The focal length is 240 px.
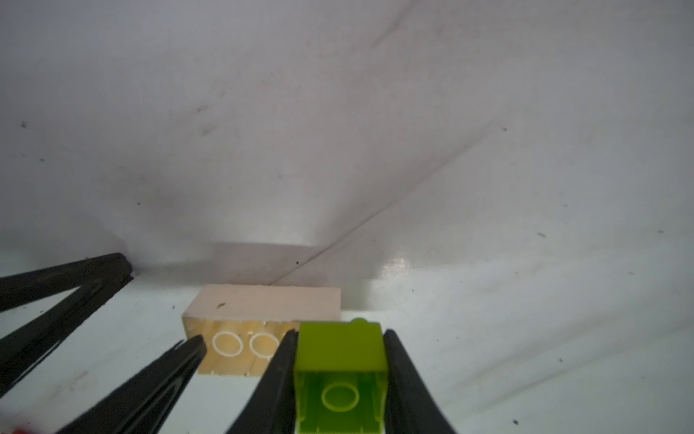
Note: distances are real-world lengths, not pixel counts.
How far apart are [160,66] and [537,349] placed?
0.673ft

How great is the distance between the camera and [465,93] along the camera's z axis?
0.285ft

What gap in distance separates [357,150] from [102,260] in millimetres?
119

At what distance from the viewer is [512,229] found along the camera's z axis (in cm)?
10.2

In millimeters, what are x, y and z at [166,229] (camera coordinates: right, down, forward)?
(-80, 9, 113)

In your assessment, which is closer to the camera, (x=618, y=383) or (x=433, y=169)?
(x=433, y=169)

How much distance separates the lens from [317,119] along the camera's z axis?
93mm

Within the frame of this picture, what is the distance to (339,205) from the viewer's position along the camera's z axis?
0.340 ft

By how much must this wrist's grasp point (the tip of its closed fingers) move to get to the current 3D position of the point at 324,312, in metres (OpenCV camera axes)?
(-0.007, -0.012, 0.003)

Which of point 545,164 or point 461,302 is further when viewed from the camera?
point 461,302

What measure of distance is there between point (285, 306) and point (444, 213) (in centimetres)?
7.5

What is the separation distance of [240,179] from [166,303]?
0.08 metres

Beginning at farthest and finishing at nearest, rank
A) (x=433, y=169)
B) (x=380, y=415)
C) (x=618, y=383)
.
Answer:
(x=618, y=383)
(x=433, y=169)
(x=380, y=415)

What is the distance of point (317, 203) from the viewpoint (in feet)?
0.34

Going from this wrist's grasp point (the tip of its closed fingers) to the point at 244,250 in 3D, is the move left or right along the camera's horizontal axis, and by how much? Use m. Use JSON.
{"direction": "left", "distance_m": 0.045}

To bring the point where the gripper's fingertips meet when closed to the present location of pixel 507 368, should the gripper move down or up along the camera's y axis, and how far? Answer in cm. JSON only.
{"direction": "down", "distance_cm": 2.7}

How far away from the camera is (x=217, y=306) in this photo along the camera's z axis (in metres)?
0.10

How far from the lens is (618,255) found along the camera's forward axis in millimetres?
103

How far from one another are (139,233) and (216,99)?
7.2 cm

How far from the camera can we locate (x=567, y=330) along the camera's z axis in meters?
0.12

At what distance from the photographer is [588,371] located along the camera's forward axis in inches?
4.91

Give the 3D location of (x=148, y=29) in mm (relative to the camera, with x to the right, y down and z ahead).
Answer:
(-68, -60, 87)

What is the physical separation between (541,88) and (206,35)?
0.392ft

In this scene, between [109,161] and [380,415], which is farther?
[109,161]

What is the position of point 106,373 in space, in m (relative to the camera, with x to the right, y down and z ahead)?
(-0.141, 0.093, 0.147)

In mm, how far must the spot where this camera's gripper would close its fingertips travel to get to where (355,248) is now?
38

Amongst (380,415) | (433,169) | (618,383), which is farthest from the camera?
(618,383)
